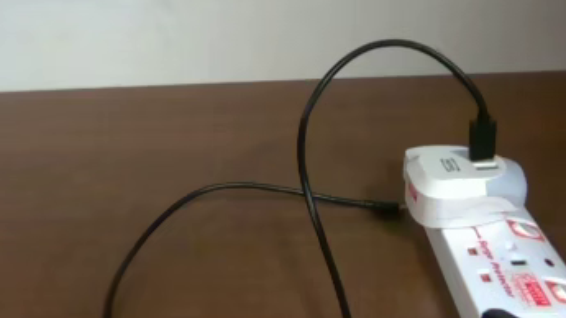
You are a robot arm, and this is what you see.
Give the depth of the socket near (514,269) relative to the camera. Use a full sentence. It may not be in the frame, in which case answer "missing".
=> The socket near (514,269) is at a depth of 32.2 cm.
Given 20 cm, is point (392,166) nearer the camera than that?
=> No.
